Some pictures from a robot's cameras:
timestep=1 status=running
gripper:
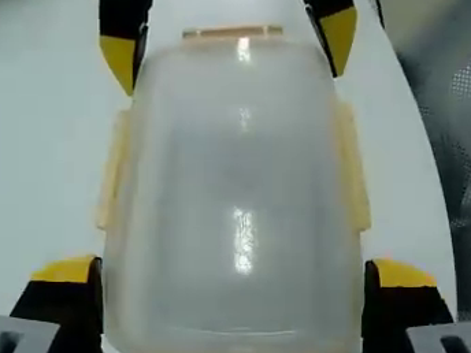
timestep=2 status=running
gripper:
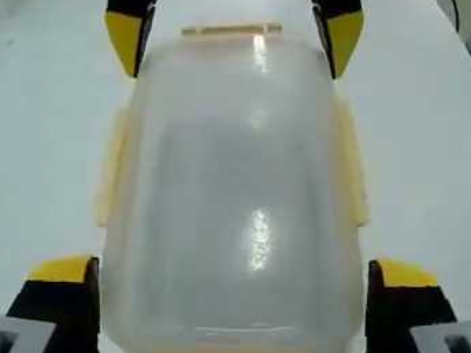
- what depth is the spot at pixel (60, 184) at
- 207 mm
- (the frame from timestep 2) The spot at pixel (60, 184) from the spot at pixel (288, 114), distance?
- 186 mm
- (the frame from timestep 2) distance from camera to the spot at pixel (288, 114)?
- 186 mm
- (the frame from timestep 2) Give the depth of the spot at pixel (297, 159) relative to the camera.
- 175 mm
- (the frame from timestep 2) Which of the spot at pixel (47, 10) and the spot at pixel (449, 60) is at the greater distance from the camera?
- the spot at pixel (47, 10)
